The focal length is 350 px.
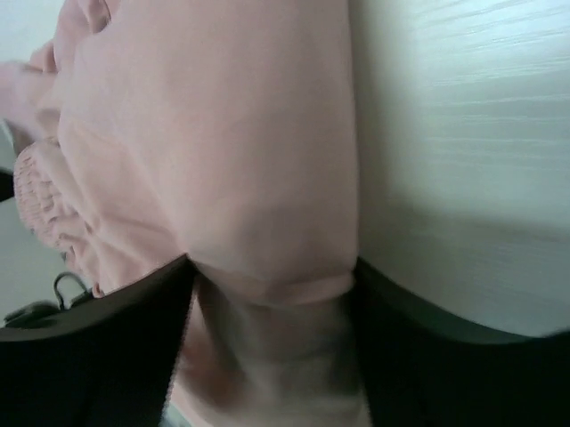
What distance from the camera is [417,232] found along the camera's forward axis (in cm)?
12.6

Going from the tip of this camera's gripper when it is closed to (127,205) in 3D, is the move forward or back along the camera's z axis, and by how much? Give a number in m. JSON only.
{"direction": "forward", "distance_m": 0.022}

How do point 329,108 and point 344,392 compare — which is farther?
point 344,392

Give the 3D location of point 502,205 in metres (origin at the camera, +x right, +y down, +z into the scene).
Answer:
(0.064, -0.004, 0.101)

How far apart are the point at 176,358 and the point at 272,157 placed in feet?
0.250

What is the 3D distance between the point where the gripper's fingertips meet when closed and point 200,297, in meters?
0.033

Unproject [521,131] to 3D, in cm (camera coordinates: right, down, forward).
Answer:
(6.1, -2.3, 9.0)

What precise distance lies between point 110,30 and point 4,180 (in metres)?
0.455

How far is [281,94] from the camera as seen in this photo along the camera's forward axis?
0.100 m

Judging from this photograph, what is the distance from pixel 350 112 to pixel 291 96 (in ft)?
0.062

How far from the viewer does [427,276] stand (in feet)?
0.433

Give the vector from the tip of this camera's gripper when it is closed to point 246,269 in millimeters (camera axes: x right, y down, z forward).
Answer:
(-6, 0, -38)

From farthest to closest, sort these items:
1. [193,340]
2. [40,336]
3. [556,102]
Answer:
1. [193,340]
2. [556,102]
3. [40,336]

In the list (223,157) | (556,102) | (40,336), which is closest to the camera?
(40,336)

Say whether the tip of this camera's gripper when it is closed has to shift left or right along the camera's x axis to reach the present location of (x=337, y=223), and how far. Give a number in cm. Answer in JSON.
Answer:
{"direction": "right", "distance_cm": 2.2}

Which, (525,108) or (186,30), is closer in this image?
(525,108)

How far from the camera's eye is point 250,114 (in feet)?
0.337

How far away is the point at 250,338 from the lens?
0.121 metres

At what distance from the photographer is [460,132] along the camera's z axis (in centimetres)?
10.0

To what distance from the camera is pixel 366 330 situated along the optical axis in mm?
108

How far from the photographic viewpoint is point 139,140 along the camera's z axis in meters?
0.140

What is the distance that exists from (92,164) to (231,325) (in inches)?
4.73

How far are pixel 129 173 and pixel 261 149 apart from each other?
9.0 cm

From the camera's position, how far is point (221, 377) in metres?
0.138

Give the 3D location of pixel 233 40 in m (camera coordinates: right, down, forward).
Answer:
(-0.015, -0.053, 0.102)

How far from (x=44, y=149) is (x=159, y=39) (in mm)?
163

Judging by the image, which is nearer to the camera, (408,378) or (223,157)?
(408,378)
